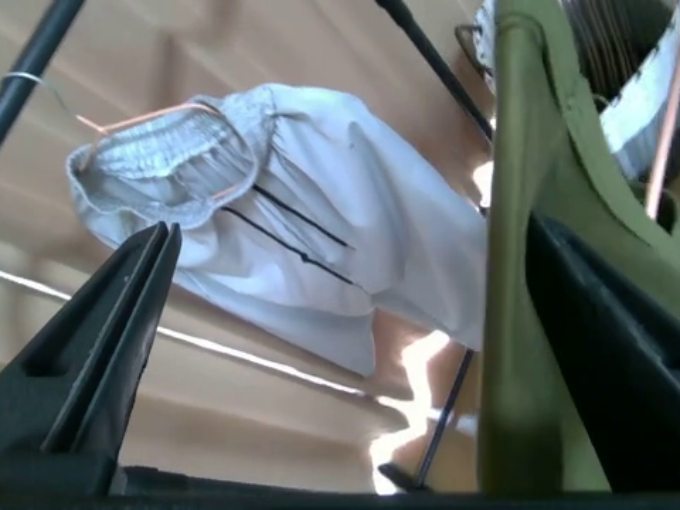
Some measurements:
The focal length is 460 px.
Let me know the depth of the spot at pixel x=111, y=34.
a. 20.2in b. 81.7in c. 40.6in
a. 20.2in

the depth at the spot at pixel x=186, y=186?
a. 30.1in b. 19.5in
b. 19.5in

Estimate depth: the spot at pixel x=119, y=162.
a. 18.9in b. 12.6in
a. 18.9in

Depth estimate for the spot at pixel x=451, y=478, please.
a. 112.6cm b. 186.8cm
a. 112.6cm

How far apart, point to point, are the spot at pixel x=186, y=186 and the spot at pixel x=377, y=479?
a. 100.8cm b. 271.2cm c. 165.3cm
a. 100.8cm

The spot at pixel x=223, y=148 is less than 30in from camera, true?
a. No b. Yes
b. Yes

